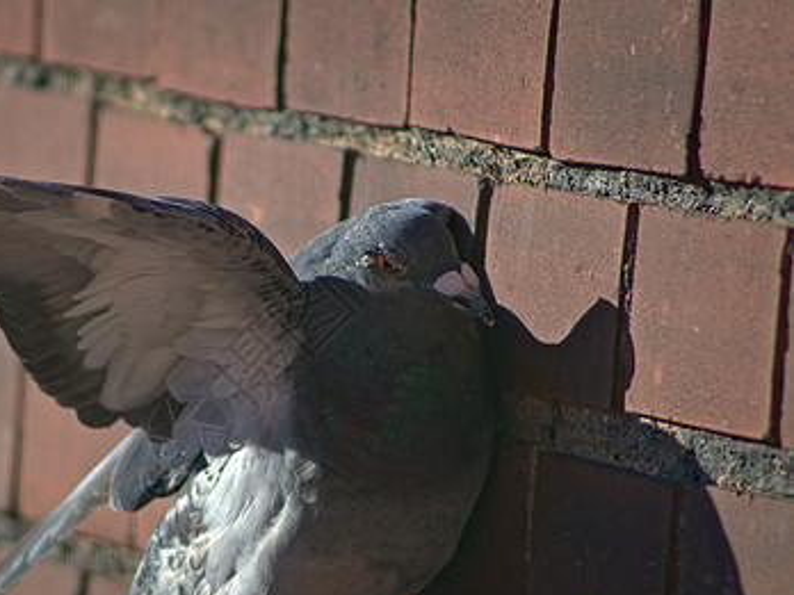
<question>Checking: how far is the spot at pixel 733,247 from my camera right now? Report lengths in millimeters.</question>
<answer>763 mm</answer>
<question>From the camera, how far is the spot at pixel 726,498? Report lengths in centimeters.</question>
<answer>77.2 cm</answer>
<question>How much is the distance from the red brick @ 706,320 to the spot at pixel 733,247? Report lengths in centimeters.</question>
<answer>2.5 cm</answer>
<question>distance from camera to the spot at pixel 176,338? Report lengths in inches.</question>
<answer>33.3 in</answer>
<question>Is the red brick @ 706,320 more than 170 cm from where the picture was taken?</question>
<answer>nope</answer>
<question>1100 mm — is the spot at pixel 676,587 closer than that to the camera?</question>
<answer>yep</answer>
